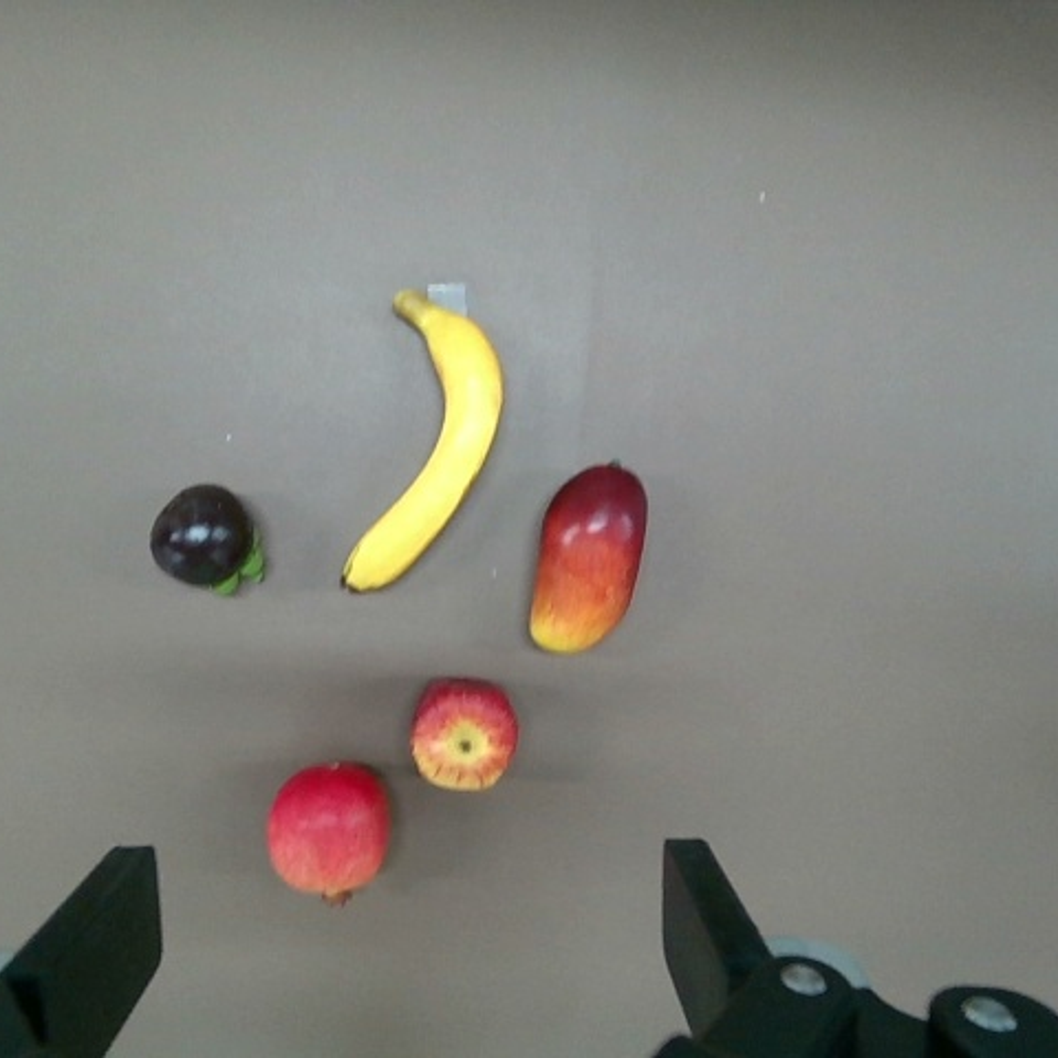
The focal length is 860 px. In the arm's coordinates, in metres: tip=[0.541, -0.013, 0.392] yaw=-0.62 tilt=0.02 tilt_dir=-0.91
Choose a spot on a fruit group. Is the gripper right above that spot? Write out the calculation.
Fruit group: pixel (327, 821)
Where the gripper would land: (442, 576)
Offset right in the image ≈ -0.071 m
Offset up in the image ≈ -0.135 m
Image right, in the arm's axes = (cos(yaw), sin(yaw)) = (cos(-0.62), sin(-0.62)) = (0.814, -0.581)
Image up, in the arm's axes = (-sin(yaw), cos(yaw)) = (0.581, 0.814)
Move = offset right × image right + offset up × image up = -0.071 × (0.814, -0.581) + (-0.135) × (0.581, 0.814) = (-0.136, -0.069) m
Target = tip + move = (0.541, -0.013) + (-0.136, -0.069) = (0.405, -0.082) m
Length of the move = √((-0.136)² + (-0.069)²) = 0.153 m
Lined up (within 0.02 m)? 0.153 ≥ 0.02, so no
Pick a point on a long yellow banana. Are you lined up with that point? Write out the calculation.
Long yellow banana: pixel (466, 362)
Where the gripper would land: (442, 576)
Offset right in the image ≈ 0.018 m
Offset up in the image ≈ 0.135 m
Image right, in the arm's axes = (cos(yaw), sin(yaw)) = (cos(-0.62), sin(-0.62)) = (0.814, -0.581)
Image up, in the arm's axes = (-sin(yaw), cos(yaw)) = (0.581, 0.814)
Move = offset right × image right + offset up × image up = 0.018 × (0.814, -0.581) + 0.135 × (0.581, 0.814) = (0.093, 0.099) m
Target = tip + move = (0.541, -0.013) + (0.093, 0.099) = (0.634, 0.086) m
Length of the move = √(0.093² + 0.099²) = 0.136 m
Lined up (within 0.02 m)? 0.136 ≥ 0.02, so no
